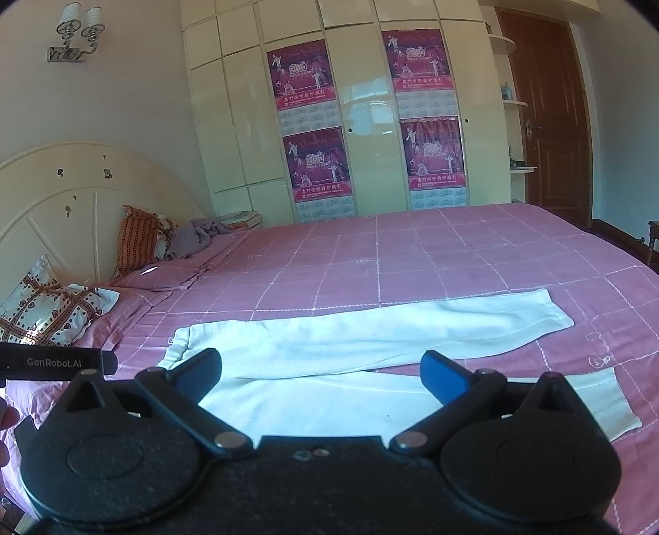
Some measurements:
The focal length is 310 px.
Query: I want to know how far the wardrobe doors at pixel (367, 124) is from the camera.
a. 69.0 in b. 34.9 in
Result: a
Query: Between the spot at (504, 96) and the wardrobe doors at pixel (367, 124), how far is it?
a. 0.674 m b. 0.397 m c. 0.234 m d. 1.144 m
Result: d
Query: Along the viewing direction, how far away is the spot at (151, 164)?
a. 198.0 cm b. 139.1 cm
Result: b
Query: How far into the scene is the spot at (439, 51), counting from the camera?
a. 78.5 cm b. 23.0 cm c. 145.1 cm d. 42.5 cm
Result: c
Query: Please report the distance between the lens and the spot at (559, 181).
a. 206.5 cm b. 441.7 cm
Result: a
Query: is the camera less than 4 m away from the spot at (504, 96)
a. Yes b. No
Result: a
